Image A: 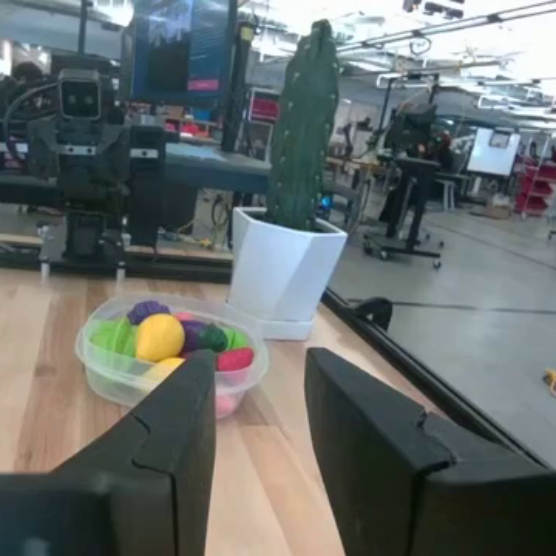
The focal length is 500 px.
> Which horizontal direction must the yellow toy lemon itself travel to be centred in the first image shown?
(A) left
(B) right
(B)
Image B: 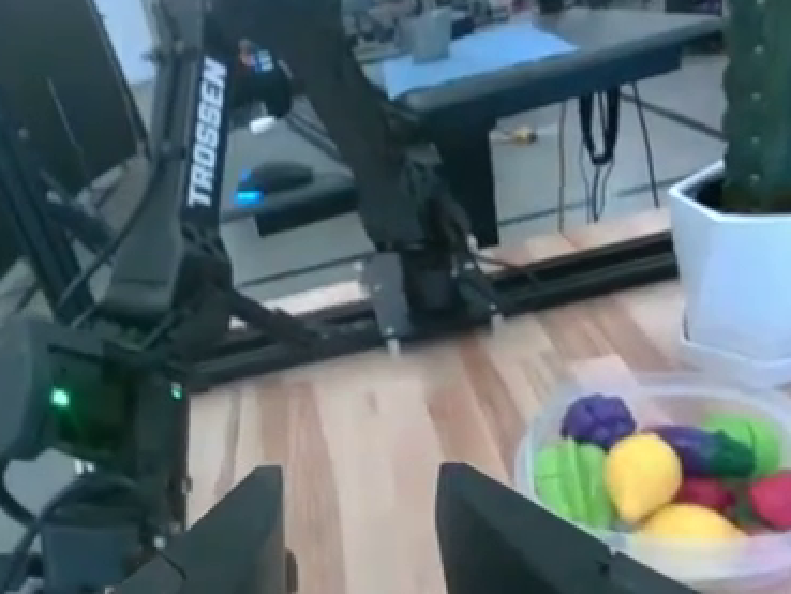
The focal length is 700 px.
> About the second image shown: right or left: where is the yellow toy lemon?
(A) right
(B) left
(A)
